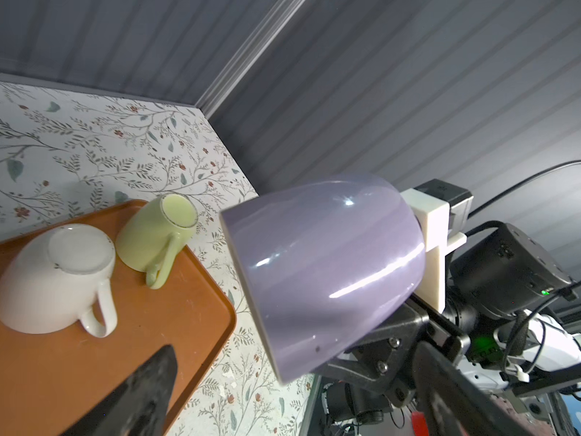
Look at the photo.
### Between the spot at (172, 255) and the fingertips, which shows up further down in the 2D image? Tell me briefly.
In the 2D image, the fingertips appear further down.

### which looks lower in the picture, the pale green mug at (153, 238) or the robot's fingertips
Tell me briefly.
In the picture, the robot's fingertips appear lower than the pale green mug at (153, 238).

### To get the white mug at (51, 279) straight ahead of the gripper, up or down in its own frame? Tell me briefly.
The gripper should go down.

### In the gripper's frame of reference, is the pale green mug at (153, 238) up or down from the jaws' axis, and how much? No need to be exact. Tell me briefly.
Shift 8 cm down.

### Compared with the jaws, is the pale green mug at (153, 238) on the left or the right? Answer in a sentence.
The pale green mug at (153, 238) lies to the gripper's left.

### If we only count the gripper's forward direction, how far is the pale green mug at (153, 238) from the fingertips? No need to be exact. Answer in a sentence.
Depth-wise, along the approach, the pale green mug at (153, 238) lies in front of the fingers by 22 cm.

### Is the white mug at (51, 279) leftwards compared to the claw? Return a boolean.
true

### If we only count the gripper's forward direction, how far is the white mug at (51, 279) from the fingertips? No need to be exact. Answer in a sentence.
Along the gripper's pointing direction, the white mug at (51, 279) lies ahead of the fingertips by 10 cm.

